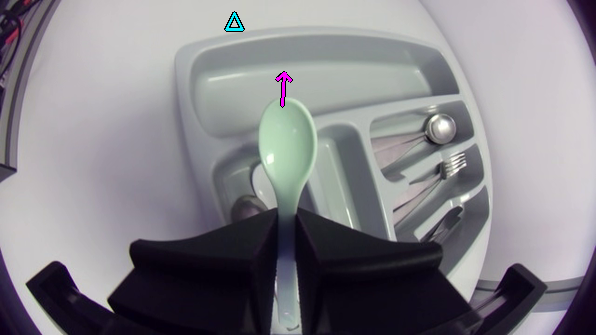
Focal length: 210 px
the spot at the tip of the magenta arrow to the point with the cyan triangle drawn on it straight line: 8.5 cm.
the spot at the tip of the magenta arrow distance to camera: 19.3 cm.
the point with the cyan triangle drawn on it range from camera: 18.8 cm.
